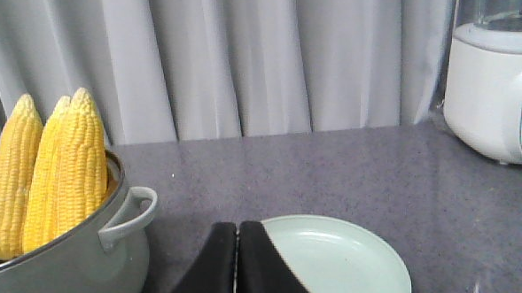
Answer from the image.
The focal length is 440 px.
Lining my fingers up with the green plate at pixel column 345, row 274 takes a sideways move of 11.0 centimetres right.
